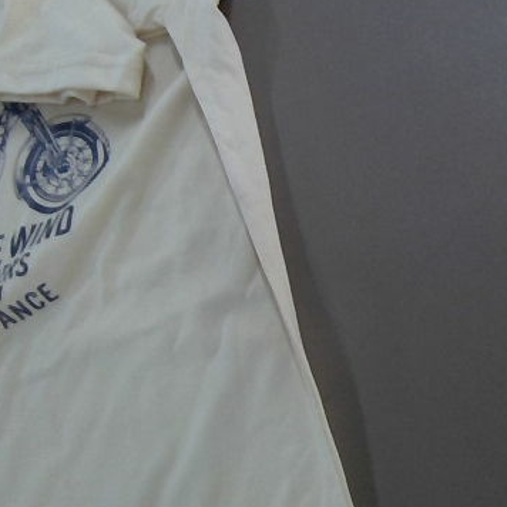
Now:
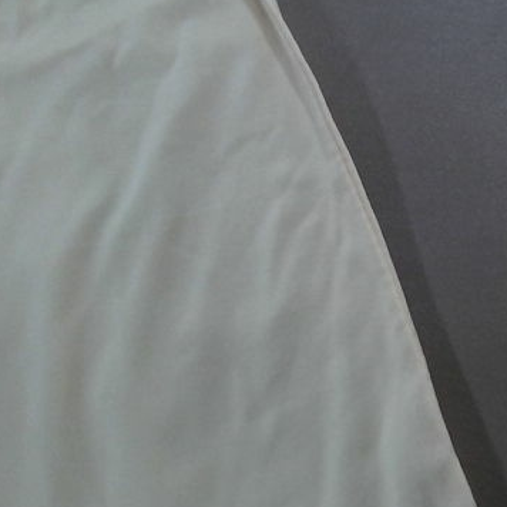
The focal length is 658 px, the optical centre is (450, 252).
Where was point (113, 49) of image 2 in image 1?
[174, 333]
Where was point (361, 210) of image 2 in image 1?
[343, 494]
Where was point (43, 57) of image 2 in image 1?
[123, 334]
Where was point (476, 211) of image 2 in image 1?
[423, 503]
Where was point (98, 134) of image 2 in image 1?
[162, 405]
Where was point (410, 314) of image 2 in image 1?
out of view
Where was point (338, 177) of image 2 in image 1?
[329, 464]
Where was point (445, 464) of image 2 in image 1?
out of view
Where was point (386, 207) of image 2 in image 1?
[361, 491]
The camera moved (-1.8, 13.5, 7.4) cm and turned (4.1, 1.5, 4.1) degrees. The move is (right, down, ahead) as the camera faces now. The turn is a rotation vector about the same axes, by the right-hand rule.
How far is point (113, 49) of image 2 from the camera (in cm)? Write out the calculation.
Match in image 1: (174, 333)
Lens distortion: small
Corrected for the turn = (174, 333) rotated by (-4.1, -1.5, -4.1) degrees = (158, 403)
Disparity in y = 403 - 49 = 354 px
Pixels from centre = 403 - 252 = 151 px
Depth = (focal length * move down - pixels from centre * move ahead) / disparity = (658 * 13.5 - 151 * 7.4) / 354 = (8883 - 1117.4) / 354 = 7765.6 / 354 = 21.9 cm
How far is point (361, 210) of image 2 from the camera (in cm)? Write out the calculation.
Match in image 1: (343, 494)
Lens distortion: small
Corrected for the turn = (343, 494) rotated by (-4.1, -1.5, -4.1) degrees = (342, 558)
Disparity in y = 558 - 210 = 348 px
Pixels from centre = 558 - 252 = 306 px
Depth = (focal length * move down - pixels from centre * move ahead) / disparity = (658 * 13.5 - 306 * 7.4) / 348 = (8883 - 2264.4) / 348 = 6618.6 / 348 = 19.0 cm
